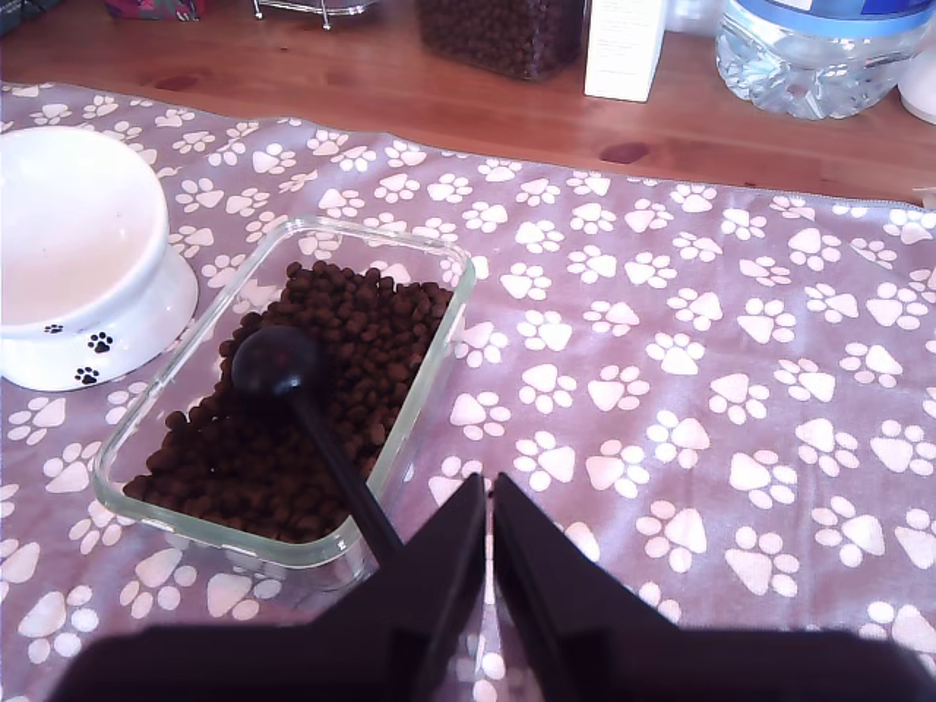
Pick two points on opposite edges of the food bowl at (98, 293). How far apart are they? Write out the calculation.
True span ~ 14.2 cm
Edges: (98, 135), (98, 382)
Span in pixels = 382 - 135 = 247 px
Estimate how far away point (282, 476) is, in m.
0.289
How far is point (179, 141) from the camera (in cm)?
53.4
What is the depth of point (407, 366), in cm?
33.2
